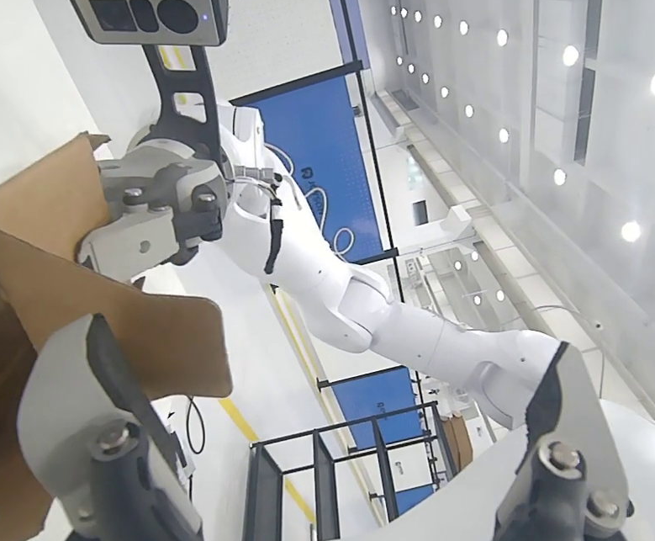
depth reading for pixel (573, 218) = 16 feet.
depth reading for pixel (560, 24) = 14 feet.
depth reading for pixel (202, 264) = 8 feet.
